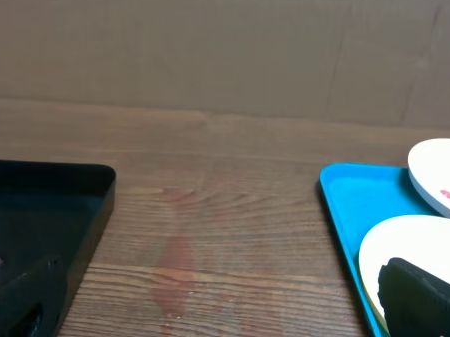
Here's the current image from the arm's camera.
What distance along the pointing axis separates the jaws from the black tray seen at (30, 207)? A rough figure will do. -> 9 inches.
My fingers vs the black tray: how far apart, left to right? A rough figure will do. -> Left 8 inches.
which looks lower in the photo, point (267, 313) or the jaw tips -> Point (267, 313).
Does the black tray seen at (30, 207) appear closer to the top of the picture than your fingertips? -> Yes.
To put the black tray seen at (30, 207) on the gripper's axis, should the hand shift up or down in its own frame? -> Down.
